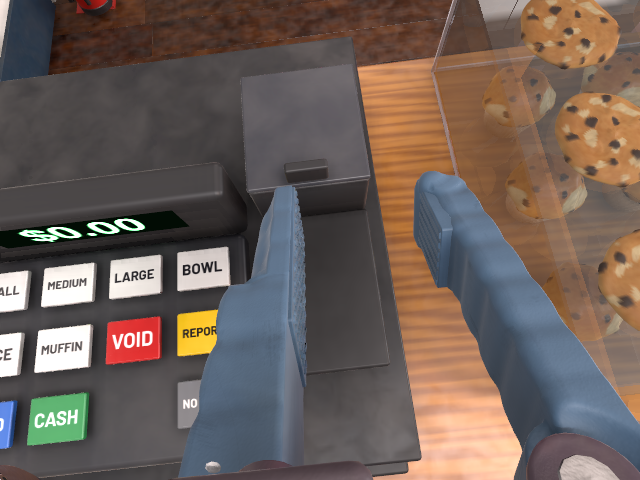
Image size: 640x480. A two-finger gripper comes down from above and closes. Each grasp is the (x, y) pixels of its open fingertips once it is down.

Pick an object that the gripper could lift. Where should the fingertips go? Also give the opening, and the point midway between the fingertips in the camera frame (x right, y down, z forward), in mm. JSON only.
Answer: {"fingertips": [[66, 455], [67, 380]], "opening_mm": 52, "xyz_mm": [-188, 132, 295]}

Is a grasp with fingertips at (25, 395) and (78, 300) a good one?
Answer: No

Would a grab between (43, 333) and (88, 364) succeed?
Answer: No

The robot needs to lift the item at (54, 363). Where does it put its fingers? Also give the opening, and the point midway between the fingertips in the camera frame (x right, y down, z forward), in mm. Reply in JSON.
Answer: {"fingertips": [[66, 318], [71, 380]], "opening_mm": 49, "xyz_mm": [-196, 85, 310]}

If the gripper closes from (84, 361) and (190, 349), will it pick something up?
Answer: No

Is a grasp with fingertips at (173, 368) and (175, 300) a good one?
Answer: No

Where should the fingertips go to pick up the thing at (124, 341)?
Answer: [[136, 377], [138, 306]]

